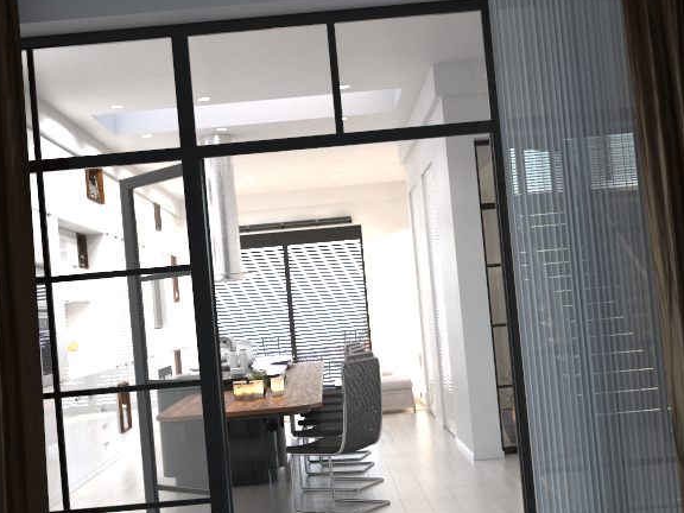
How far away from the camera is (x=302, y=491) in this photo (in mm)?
8023

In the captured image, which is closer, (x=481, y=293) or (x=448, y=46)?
(x=448, y=46)

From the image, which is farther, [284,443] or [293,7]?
[284,443]

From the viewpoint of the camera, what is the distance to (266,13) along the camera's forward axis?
469 centimetres

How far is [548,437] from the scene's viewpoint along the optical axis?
173 inches

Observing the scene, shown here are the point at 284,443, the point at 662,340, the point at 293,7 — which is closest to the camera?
the point at 662,340

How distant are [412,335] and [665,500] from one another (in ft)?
42.0

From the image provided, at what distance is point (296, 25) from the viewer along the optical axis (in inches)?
186

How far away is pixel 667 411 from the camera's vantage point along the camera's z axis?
4424 millimetres

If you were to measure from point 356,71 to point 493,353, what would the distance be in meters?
4.77

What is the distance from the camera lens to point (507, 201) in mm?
4452

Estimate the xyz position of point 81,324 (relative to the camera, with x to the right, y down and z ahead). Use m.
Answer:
(-1.16, 0.30, 4.66)

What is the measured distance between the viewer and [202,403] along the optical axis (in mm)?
4641

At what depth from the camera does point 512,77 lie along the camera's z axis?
176 inches

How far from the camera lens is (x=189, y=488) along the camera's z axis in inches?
182

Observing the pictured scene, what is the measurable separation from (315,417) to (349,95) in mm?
4842

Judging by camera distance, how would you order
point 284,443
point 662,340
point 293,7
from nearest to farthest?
point 662,340
point 293,7
point 284,443

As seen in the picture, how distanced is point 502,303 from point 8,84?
219 inches

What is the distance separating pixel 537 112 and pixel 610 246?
65 cm

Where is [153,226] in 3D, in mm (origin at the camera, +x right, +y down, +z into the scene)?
(-840, -135, 4689)

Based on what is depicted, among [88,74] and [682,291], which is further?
[88,74]

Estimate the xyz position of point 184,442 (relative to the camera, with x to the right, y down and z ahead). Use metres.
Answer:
(-0.70, 0.82, 4.64)

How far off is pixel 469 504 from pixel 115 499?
304 centimetres
